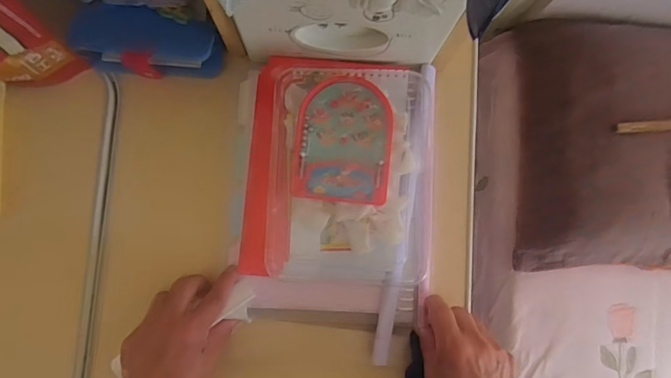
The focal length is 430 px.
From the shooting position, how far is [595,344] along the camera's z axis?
0.681 meters

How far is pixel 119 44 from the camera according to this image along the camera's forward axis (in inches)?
16.80

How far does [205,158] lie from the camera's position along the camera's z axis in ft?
1.589

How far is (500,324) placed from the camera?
68.9 cm

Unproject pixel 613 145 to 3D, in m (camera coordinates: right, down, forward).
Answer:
(0.390, -0.061, 0.603)

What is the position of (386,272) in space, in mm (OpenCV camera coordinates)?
(50, 83, 425)

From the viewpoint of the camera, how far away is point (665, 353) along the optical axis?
2.266ft

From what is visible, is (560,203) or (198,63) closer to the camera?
(198,63)

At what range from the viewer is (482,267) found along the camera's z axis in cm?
73.6

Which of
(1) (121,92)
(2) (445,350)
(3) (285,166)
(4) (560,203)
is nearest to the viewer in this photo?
(2) (445,350)

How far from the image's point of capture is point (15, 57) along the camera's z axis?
39.2cm

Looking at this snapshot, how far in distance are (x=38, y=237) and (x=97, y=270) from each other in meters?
0.090

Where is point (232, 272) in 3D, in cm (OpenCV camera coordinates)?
(-10.2, 8.3, 42.6)

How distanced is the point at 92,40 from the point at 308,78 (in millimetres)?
213

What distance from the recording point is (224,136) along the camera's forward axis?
19.04 inches

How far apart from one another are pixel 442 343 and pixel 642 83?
482mm

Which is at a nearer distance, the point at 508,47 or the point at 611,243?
the point at 611,243

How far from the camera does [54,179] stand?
0.483m

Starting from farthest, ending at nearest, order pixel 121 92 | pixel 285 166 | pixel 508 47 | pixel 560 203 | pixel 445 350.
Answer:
1. pixel 508 47
2. pixel 560 203
3. pixel 121 92
4. pixel 285 166
5. pixel 445 350

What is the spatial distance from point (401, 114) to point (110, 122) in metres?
0.308

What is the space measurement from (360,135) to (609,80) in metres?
0.426

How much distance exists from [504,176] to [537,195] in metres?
0.098

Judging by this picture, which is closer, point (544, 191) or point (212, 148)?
point (212, 148)
